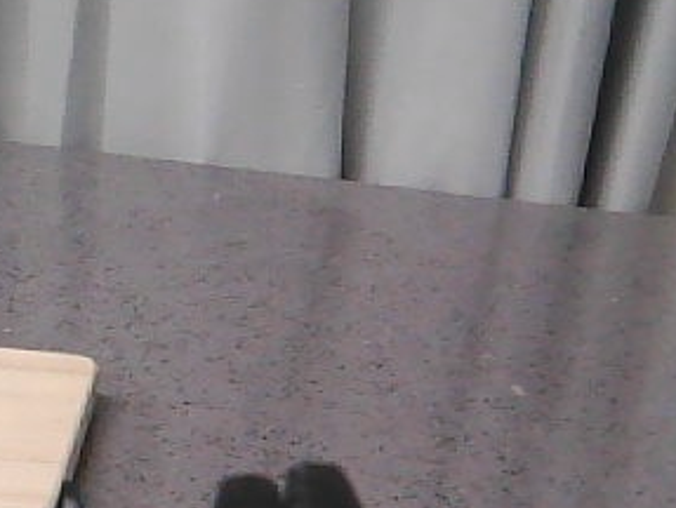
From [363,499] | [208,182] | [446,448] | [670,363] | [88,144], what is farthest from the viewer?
[88,144]

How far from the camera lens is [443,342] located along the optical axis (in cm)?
55.1

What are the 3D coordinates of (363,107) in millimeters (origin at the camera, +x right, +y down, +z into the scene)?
(17, -98, 769)

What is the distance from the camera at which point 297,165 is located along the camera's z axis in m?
0.768

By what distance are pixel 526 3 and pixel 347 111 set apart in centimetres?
13.5

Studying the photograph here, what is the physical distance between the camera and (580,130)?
0.766 metres

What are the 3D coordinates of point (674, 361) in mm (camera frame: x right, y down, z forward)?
(162, 52, 566)

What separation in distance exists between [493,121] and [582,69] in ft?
0.212

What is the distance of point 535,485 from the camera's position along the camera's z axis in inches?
17.38

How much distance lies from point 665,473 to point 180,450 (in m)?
0.191

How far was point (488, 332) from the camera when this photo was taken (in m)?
0.567

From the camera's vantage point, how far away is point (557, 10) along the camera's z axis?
73.2 centimetres

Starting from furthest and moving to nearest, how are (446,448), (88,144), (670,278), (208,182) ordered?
(88,144) → (208,182) → (670,278) → (446,448)

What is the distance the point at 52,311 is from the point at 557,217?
359 mm

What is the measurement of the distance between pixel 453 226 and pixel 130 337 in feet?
0.863

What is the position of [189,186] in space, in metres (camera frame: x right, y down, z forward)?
(-0.092, -0.042, 0.713)

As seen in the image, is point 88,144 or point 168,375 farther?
point 88,144

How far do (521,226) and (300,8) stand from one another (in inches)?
7.74

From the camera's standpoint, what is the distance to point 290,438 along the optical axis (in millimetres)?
448

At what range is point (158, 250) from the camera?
61.2 centimetres

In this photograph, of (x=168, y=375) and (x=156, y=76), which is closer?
(x=168, y=375)

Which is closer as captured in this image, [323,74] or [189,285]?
[189,285]

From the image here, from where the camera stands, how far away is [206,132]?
29.92 inches
